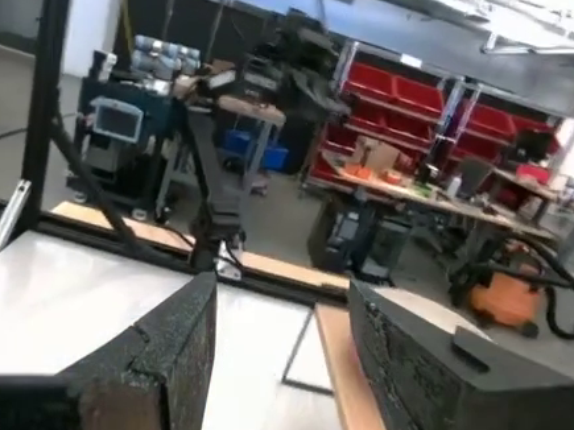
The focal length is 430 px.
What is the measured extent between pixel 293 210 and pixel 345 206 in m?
0.87

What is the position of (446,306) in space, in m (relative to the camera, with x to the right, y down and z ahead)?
(1.071, 0.624, 3.057)

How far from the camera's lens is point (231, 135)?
10.877ft

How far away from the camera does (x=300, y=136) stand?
12.959ft

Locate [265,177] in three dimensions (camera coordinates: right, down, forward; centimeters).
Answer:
(-20.7, -34.7, 396.8)

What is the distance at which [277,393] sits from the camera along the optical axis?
24.26 inches

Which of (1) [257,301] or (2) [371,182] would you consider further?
(2) [371,182]

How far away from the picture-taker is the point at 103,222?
873 millimetres

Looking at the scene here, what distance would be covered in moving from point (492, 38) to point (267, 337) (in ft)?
15.95

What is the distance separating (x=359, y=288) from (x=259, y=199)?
364.1 cm

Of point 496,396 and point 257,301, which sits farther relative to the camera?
point 257,301

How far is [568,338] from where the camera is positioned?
3.15 metres

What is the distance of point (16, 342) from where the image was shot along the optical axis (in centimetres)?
52.1

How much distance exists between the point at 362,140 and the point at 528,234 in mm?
1287

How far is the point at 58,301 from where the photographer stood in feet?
2.03

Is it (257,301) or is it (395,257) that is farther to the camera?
(395,257)

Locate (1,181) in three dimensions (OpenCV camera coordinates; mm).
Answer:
(-1872, -222, 2598)

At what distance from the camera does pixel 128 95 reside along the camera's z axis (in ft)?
8.03

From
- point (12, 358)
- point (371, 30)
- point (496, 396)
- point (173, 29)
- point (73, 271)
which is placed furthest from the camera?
point (371, 30)

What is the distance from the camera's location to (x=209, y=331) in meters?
0.09

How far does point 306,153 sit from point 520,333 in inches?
84.78

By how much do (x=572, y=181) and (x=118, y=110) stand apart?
9.711ft

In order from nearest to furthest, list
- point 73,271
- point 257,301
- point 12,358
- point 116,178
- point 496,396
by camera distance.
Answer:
point 496,396 → point 12,358 → point 73,271 → point 257,301 → point 116,178
